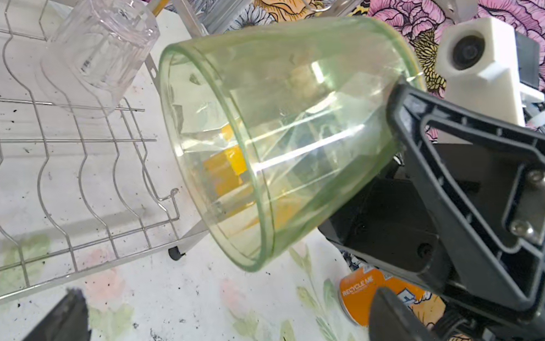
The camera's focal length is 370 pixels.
The z-distance from the camera to the green tumbler @ 281,137 is 121mm.
Pixel 328,309 appears at a camera distance of 572mm.
Depth comparison of pixel 135,161 and pixel 270,0: the farther is pixel 270,0.
The direct distance between pixel 29,215 and pixel 270,0 works out to 661mm.
From where the picture was taken, pixel 29,215 is about 294mm away.
Along the camera's viewing axis, pixel 209,19 is 833mm out.
